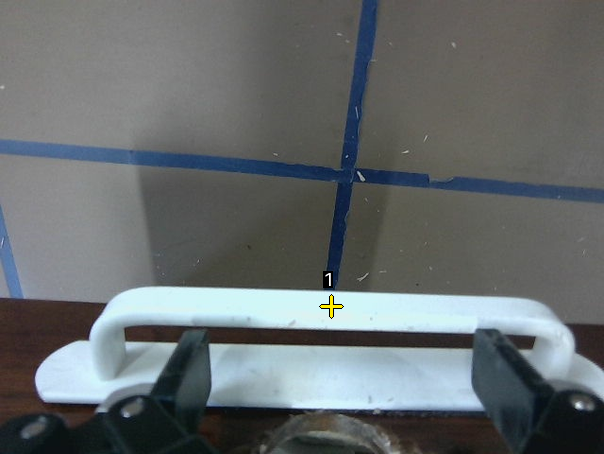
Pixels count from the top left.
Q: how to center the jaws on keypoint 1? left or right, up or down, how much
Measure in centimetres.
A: 0.4 centimetres to the left and 1.5 centimetres up
